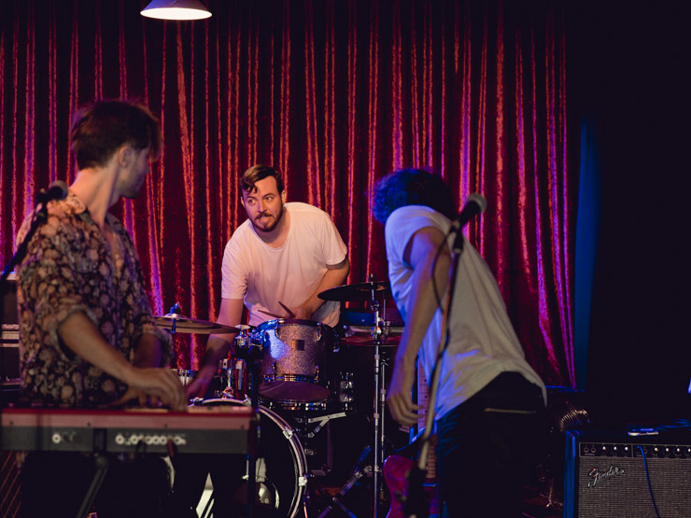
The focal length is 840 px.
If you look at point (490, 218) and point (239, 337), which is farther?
point (490, 218)

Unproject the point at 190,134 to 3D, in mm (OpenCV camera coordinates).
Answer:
(-1172, -936, 6369)

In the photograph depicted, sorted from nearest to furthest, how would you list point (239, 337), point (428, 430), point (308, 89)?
1. point (428, 430)
2. point (239, 337)
3. point (308, 89)

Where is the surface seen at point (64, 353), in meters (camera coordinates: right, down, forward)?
(-0.70, 0.23, 2.10)

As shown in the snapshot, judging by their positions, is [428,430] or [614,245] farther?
[614,245]

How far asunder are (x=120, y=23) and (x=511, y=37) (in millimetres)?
2952

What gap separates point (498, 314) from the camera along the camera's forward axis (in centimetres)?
251

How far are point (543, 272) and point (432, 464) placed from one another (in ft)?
6.56

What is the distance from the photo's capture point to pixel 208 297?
6356 mm

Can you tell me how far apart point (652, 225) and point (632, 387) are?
1011 millimetres

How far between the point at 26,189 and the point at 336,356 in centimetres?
311

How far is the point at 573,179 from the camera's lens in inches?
252

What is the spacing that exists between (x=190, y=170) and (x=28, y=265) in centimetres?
434

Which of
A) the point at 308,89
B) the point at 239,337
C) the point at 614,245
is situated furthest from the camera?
the point at 308,89

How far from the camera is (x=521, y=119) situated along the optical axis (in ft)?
20.9

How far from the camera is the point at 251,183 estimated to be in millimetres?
5008

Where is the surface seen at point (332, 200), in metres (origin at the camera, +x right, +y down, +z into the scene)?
(-0.09, -0.44, 6.36)

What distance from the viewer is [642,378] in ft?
17.0

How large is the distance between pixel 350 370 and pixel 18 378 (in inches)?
74.4

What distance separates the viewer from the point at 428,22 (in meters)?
6.35

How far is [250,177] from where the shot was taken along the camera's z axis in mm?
5005

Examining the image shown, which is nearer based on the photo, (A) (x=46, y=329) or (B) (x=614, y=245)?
(A) (x=46, y=329)

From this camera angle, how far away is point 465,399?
240cm
